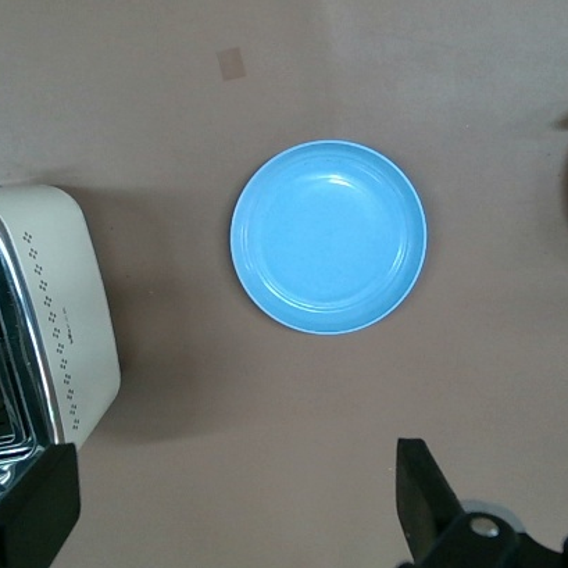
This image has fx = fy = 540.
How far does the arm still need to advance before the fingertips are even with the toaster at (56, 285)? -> The forward offset of the toaster at (56, 285) from the gripper's fingertips along the approach axis is 28.0 cm.
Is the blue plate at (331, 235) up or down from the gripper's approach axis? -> For pointing at the blue plate at (331, 235), the required vertical shift in the tool frame is up.
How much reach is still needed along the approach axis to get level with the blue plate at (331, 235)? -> The forward distance from the fingertips along the gripper's axis to the blue plate at (331, 235) is 40.0 cm.
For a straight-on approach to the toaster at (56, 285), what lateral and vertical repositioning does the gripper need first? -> Lining up the fingers on the toaster at (56, 285) means moving them 17.1 cm left and 0.7 cm up.
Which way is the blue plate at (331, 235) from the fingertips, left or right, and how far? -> The arm's lateral step to align the jaws with the blue plate at (331, 235) is 6.8 cm right.
